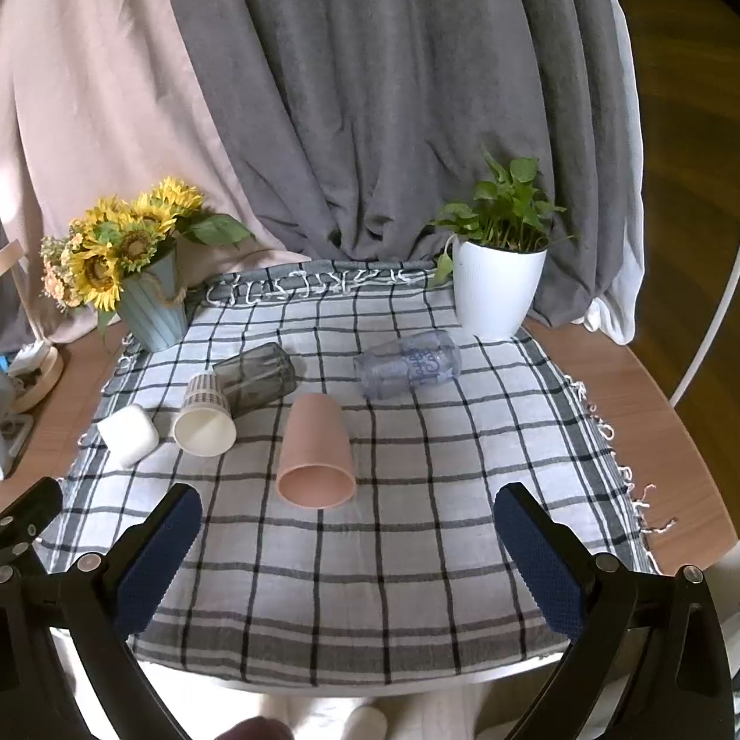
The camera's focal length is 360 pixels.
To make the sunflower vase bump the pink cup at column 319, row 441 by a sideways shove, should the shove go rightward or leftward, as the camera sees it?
rightward
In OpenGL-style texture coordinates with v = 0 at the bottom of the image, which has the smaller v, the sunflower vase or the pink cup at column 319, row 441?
the pink cup
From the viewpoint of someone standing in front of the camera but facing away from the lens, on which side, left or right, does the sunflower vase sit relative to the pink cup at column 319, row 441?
left
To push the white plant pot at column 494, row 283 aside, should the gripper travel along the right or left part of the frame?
right
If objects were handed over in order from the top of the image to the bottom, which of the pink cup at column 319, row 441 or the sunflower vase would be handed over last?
the pink cup
